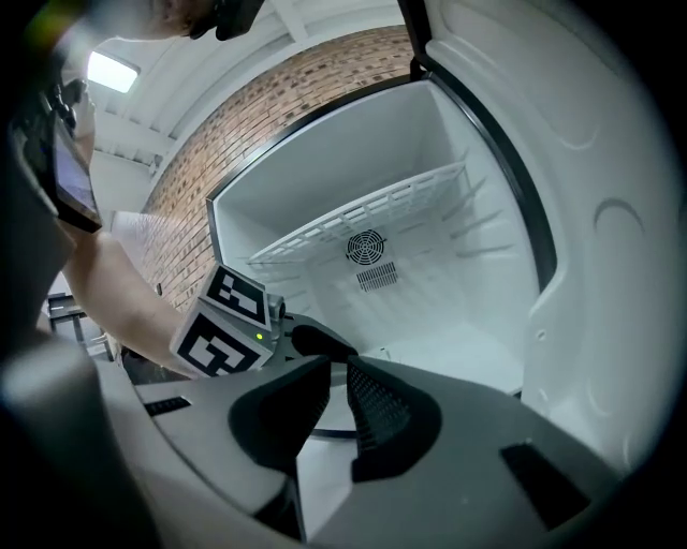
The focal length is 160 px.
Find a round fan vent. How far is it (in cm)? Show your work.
Pixel: (364, 248)
Opposite edges: (347, 247), (383, 247)
Apparent span = 383 - 347 = 36 px
Physical span ≈ 8.2 cm
Depth = focal length × physical span / apparent span = 160 × 8.2 / 36 = 36.4 cm
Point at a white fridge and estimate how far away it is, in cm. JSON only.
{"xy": [429, 312], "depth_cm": 32.9}
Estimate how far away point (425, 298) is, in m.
0.33
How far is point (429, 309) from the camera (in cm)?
32.9
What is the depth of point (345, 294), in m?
0.39
